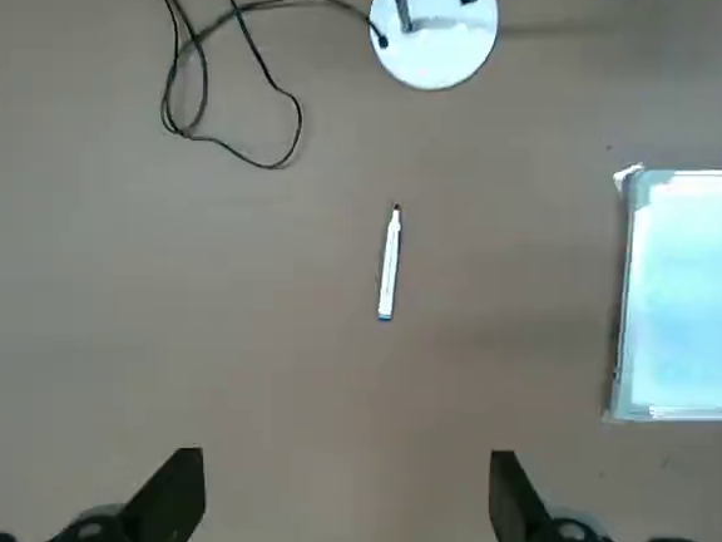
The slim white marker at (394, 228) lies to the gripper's right.
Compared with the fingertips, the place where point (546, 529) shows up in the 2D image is lower.
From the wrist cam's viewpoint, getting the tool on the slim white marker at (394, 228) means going up.
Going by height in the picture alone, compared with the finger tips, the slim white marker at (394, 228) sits higher.
